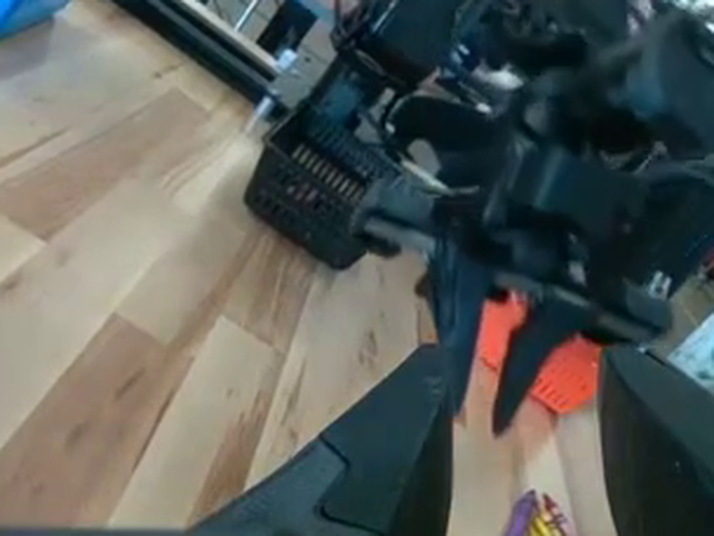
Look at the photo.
Please compare point column 189, row 175 and point column 146, row 506 and say which is nearer to the camera. -> point column 146, row 506
Please compare point column 90, row 104 and point column 341, row 393 and say which is nearer to the camera. -> point column 341, row 393
Please compare point column 8, row 384 and point column 41, row 132 and say which is nearer to the camera. -> point column 8, row 384
